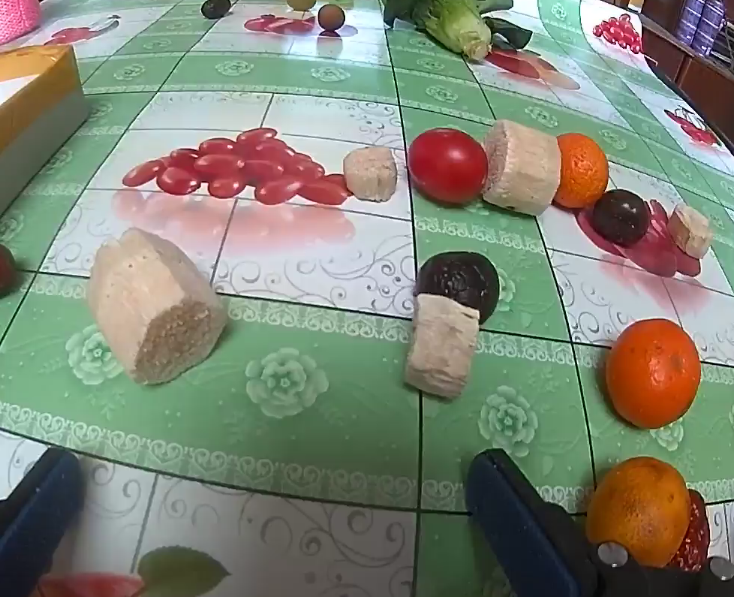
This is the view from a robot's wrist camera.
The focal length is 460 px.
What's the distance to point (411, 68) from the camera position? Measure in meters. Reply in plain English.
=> Point (411, 68) sits 0.278 meters from the camera.
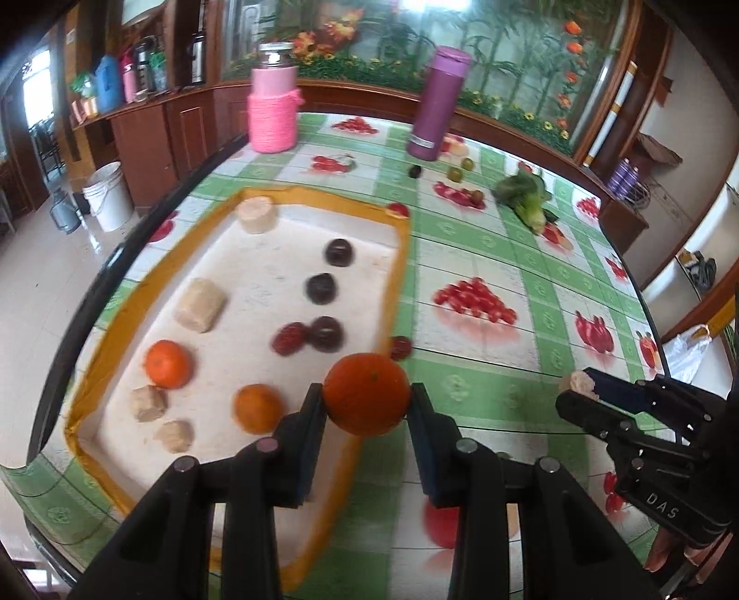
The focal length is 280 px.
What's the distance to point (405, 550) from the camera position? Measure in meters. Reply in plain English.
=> Point (405, 550) sits 0.137 meters from the camera.
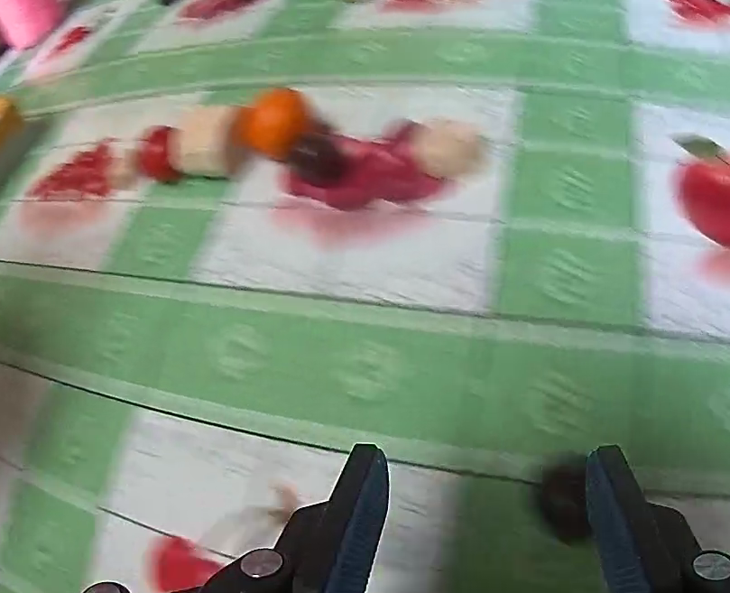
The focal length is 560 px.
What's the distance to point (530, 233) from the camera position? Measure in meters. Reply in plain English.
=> Point (530, 233) sits 0.217 meters from the camera.
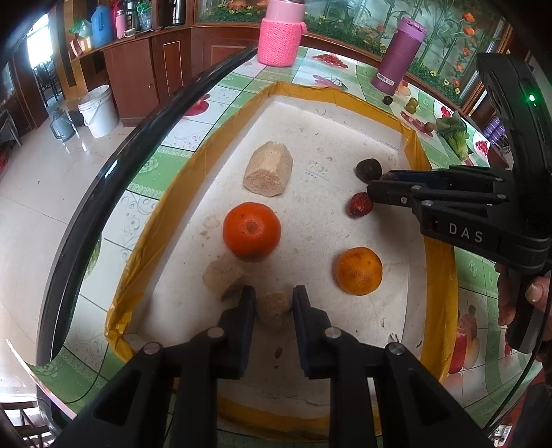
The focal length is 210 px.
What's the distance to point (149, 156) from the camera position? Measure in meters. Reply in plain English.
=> Point (149, 156) sits 0.166 meters from the camera.
